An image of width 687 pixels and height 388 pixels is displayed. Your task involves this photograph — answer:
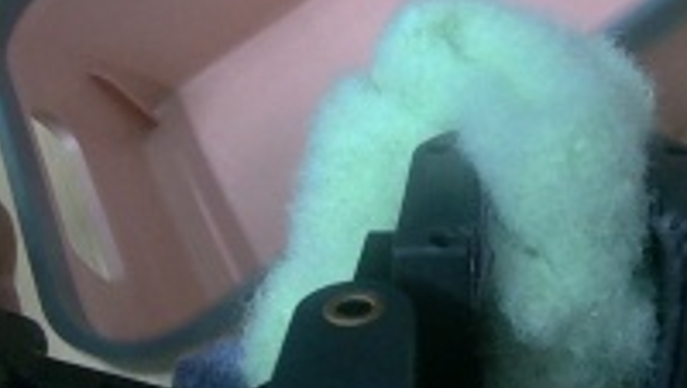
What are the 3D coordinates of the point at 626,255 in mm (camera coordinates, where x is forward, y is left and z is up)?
(79, -31, -7)

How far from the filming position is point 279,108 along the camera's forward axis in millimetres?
338

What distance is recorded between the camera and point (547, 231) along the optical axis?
0.08m

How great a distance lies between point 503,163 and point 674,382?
3.0 cm

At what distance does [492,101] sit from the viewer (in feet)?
0.28

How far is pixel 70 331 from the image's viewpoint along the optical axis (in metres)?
0.21

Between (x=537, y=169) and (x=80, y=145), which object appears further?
(x=80, y=145)

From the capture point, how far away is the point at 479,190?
82mm

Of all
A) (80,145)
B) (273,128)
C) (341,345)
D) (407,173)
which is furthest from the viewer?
(273,128)

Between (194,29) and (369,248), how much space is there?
0.29m

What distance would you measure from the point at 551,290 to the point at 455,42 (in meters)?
0.03

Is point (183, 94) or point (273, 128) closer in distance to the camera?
point (273, 128)

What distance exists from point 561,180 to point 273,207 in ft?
0.79

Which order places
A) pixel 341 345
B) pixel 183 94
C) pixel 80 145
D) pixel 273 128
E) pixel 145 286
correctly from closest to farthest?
pixel 341 345, pixel 145 286, pixel 80 145, pixel 273 128, pixel 183 94

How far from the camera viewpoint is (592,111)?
0.08 meters

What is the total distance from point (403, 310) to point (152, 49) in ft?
0.99

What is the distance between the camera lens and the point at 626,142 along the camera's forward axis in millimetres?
81

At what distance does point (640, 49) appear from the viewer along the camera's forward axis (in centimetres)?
18.7

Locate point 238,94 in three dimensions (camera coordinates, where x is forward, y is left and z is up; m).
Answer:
(0.352, 0.046, 0.046)

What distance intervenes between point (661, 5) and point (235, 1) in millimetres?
216

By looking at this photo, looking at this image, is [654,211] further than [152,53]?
No

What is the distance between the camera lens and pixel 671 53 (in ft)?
0.68

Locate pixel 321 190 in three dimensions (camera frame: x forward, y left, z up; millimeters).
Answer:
(97, 2, 0)
